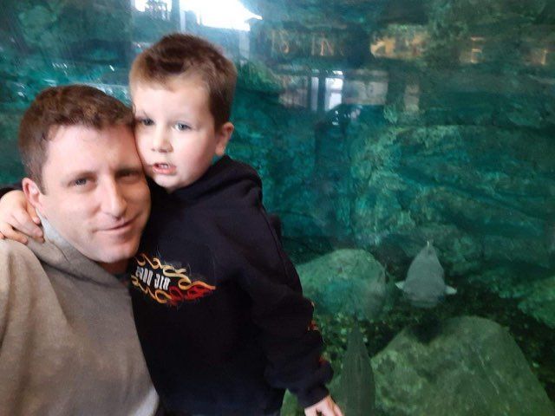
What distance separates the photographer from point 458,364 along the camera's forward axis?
336cm

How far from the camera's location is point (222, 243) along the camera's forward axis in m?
1.08

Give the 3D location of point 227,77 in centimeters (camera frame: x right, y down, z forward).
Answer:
(-14, -36, 116)

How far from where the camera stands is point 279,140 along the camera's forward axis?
4.07m

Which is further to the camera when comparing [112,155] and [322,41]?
[322,41]

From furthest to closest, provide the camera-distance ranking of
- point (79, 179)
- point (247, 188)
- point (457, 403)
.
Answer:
1. point (457, 403)
2. point (247, 188)
3. point (79, 179)

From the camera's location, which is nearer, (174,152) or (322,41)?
(174,152)

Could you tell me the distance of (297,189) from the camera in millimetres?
4227

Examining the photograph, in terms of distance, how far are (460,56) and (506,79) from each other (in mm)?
456

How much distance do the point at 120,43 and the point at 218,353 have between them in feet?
10.9

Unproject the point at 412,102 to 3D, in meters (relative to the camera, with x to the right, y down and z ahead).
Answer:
(1.24, -0.97, 3.89)

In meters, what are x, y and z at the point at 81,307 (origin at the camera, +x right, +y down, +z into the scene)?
(-0.51, 0.26, 1.09)

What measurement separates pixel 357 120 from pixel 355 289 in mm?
1584

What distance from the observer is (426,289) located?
3.87 meters

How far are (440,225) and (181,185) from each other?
139 inches

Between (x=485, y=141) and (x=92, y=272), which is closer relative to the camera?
(x=92, y=272)

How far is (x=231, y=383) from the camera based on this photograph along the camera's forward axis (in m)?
1.23

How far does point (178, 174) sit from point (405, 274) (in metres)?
3.36

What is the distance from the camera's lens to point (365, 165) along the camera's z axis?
4.13 meters

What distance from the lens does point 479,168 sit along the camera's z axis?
13.1 ft

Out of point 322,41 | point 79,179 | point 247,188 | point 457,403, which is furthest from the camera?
point 322,41

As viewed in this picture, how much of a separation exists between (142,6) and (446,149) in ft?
9.86

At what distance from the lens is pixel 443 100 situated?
3871mm
